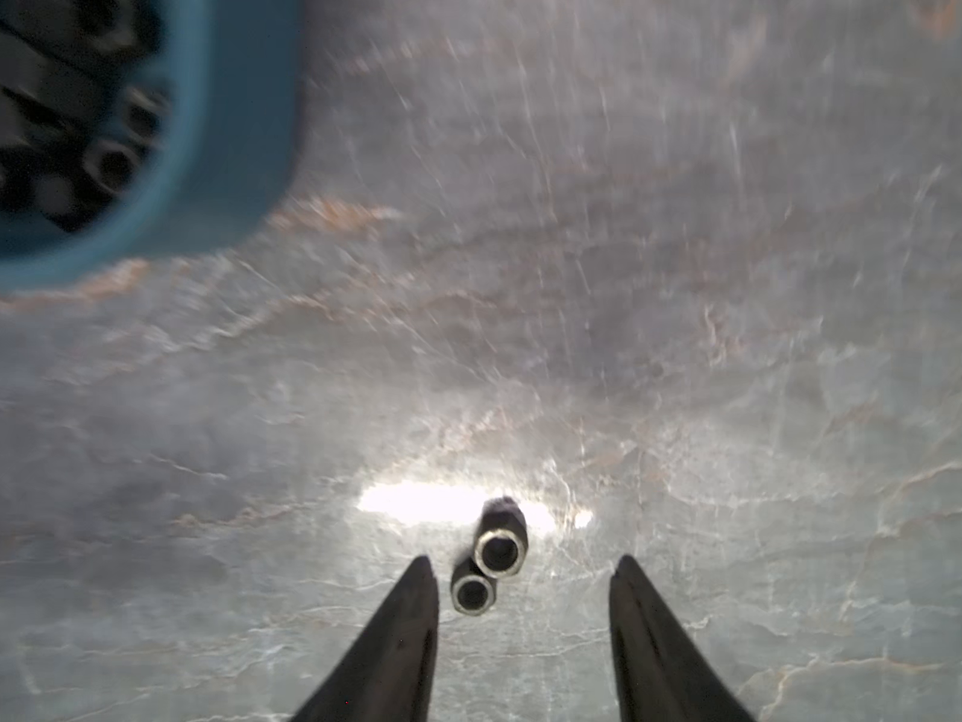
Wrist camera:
Q: Tell me the sideways offset of the teal storage box at (x=210, y=182) relative to the end effector. In inches, please. Roughly is fine.
A: left 3
Q: Determine how far the end effector tips are from the black nut at (x=503, y=536). In inches, please. Roughly is fine. Just the number.
A: 3
Q: In the approach direction, what's the distance between the fingertips and the teal storage box at (x=210, y=182) in inches? Roughly is fine. Just the number.
A: 2
Q: What's the image-vertical offset of the teal storage box at (x=210, y=182) from the gripper's line in the wrist camera in inches? Roughly is fine.
A: up 3
